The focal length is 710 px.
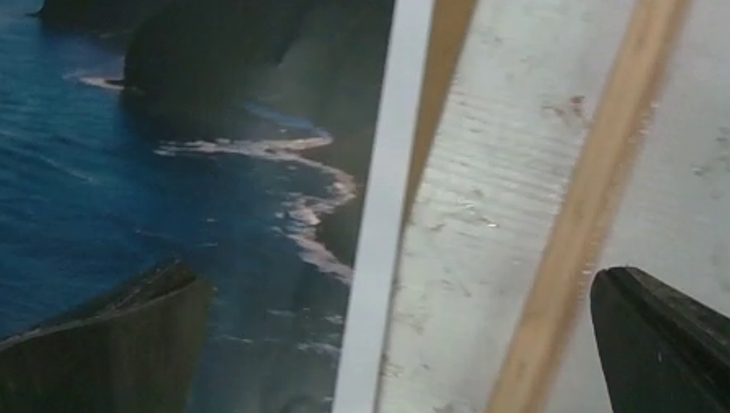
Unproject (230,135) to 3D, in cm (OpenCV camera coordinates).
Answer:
(-6.0, -3.2, 32.5)

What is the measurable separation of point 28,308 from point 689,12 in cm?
32.3

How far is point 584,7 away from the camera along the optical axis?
0.957 ft

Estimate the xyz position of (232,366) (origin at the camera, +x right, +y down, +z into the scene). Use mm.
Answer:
(-57, 70, 316)

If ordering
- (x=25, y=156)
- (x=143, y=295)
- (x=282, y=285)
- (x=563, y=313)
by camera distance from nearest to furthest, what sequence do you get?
(x=143, y=295)
(x=563, y=313)
(x=282, y=285)
(x=25, y=156)

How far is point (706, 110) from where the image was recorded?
0.911 feet

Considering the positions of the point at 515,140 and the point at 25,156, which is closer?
the point at 515,140

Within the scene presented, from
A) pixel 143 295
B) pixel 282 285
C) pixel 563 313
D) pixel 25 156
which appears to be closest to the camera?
pixel 143 295

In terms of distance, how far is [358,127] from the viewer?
0.31 metres

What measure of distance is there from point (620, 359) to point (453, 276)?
16.8cm

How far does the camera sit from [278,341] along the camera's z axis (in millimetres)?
312

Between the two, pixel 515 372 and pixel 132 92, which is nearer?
pixel 515 372

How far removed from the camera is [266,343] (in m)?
0.31

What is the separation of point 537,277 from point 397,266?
0.193 feet

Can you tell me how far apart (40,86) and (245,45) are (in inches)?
4.19

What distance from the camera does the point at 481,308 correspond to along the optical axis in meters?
0.29

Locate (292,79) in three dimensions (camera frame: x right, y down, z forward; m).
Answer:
(-0.032, -0.057, 0.319)

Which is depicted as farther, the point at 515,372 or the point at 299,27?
the point at 299,27

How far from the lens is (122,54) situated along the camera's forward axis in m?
0.34

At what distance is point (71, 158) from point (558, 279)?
230 mm

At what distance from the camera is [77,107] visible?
345 mm

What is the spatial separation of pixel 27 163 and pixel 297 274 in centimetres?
14.7

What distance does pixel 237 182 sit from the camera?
0.32 metres
